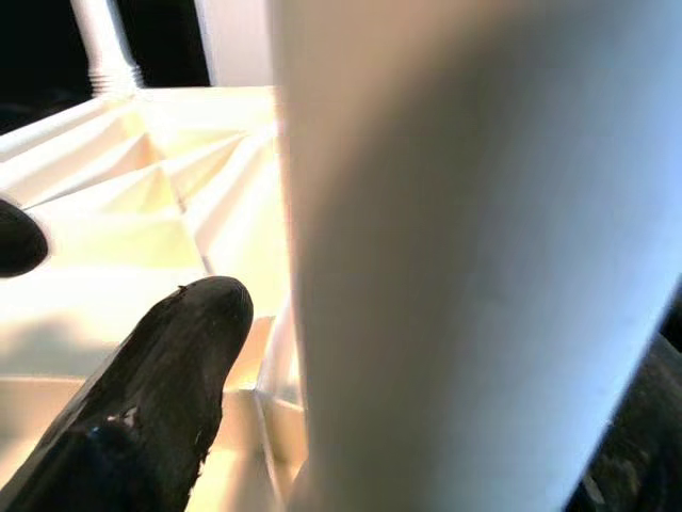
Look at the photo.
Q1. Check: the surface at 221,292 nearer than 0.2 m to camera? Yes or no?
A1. Yes

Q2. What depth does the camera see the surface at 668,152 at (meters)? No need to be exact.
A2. 0.04 m

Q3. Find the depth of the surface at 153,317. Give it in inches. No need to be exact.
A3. 3 in

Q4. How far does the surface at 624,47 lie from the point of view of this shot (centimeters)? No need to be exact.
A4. 4 cm

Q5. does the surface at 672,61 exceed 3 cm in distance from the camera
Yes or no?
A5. Yes

